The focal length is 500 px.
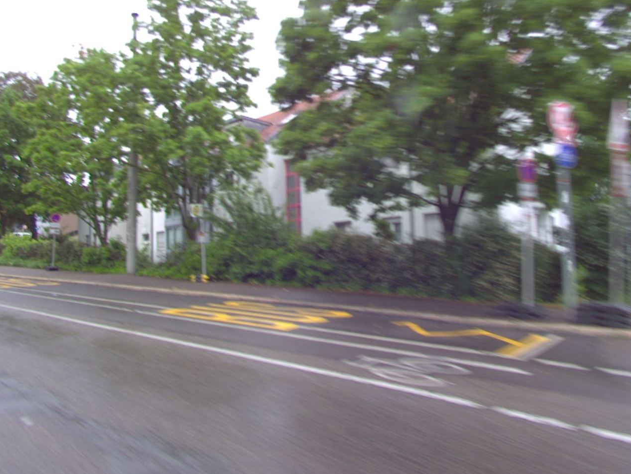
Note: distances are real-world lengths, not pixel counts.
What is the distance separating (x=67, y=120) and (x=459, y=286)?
70.8 ft

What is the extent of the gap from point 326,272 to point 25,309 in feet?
23.5

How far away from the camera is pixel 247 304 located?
11499mm

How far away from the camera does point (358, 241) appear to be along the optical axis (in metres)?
12.8

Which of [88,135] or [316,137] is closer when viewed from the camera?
[316,137]

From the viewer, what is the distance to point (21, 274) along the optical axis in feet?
72.8

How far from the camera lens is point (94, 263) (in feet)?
73.3

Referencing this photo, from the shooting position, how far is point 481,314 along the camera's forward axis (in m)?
8.84

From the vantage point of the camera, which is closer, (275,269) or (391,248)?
(391,248)

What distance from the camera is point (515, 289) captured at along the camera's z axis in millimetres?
10514

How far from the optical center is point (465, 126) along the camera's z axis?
11.1 metres

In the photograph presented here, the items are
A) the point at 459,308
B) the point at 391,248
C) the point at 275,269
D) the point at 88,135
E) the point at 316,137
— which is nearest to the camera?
the point at 459,308

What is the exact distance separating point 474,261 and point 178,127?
1283cm

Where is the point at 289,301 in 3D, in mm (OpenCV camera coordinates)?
(-582, 1408, 11230)

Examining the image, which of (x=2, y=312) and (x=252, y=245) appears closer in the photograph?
(x=2, y=312)

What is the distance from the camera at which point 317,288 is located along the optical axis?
44.0 feet

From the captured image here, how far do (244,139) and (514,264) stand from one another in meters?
14.5

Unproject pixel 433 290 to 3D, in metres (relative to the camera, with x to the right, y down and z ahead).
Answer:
(2.78, 1.22, 11.67)

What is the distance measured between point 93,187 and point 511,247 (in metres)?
21.4

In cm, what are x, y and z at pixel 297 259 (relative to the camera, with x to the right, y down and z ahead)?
(-51, 64, 1412)

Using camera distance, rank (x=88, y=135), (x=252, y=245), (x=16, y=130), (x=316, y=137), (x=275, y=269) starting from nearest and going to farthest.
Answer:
(x=316, y=137)
(x=275, y=269)
(x=252, y=245)
(x=88, y=135)
(x=16, y=130)

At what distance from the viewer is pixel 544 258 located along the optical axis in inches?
443

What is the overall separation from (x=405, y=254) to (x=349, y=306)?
2.48 m
